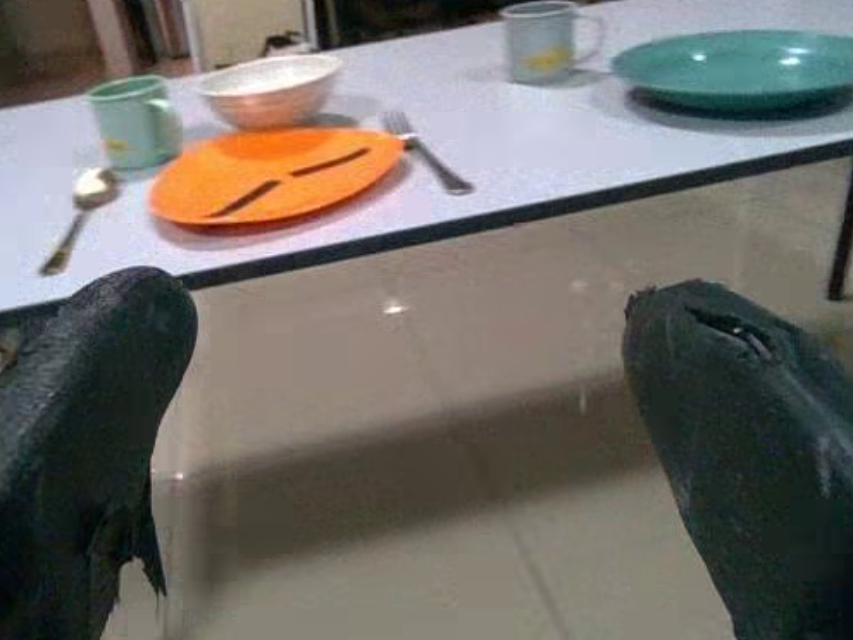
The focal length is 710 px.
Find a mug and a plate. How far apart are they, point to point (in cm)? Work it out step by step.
Mug: pixel (135, 116), depth ≈ 65.7 cm
Plate: pixel (319, 168), depth ≈ 60.2 cm
Difference across the image ≈ 18.3 cm
Depth difference = 65.7 - 60.2 = 5.5 cm
Distance = √(difference across the image² + depth difference²) = √(18.3² + 5.5²) = 19.1 cm
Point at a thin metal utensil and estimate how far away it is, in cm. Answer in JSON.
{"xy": [97, 185], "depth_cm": 61.2}
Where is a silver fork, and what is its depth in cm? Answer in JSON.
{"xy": [395, 121], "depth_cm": 69.2}
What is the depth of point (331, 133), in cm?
66.5
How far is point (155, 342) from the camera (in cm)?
8.6
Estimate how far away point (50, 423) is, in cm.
6.4
